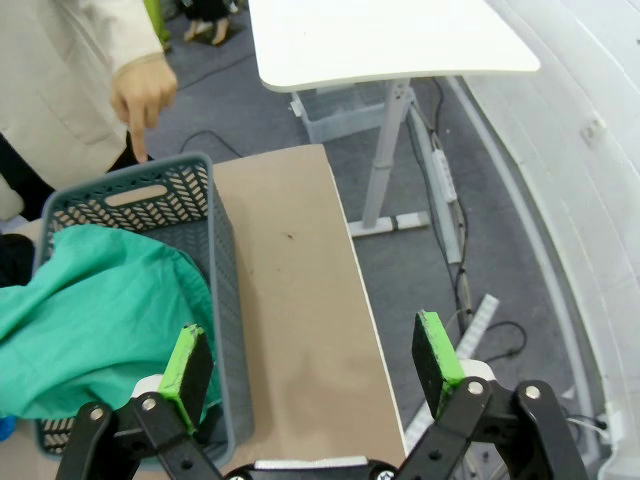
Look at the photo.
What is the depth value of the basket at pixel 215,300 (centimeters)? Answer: Roughly 29.4 cm from the viewpoint.
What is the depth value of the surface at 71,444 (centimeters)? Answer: Roughly 7.0 cm from the viewpoint.
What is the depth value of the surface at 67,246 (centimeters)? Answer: Roughly 31.4 cm from the viewpoint.
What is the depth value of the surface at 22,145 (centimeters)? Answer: Roughly 48.1 cm from the viewpoint.
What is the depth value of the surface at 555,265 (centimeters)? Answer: Roughly 135.6 cm from the viewpoint.
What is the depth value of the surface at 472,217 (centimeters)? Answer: Roughly 147.7 cm from the viewpoint.
